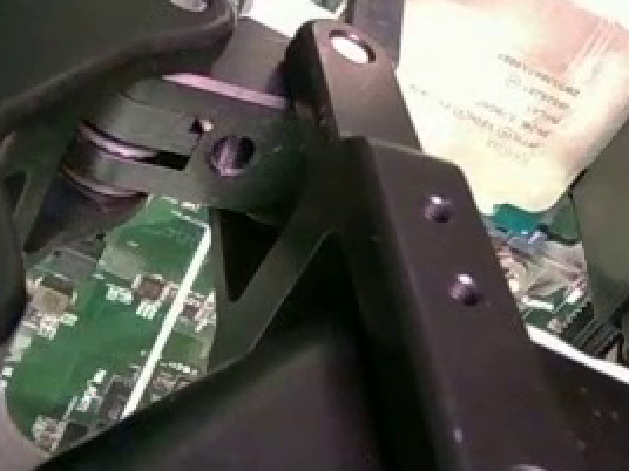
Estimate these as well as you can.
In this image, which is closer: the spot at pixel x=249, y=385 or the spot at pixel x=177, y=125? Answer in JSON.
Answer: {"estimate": "spot at pixel x=249, y=385"}
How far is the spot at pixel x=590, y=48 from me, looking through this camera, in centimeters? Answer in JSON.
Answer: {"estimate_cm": 13.7}
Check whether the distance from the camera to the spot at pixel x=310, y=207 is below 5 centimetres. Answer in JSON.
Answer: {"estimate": false}
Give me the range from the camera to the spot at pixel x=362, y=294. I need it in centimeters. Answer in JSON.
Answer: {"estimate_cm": 8.1}
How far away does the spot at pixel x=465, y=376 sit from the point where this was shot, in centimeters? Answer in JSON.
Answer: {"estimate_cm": 7.1}
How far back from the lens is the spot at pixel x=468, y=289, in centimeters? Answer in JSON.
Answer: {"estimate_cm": 8.0}
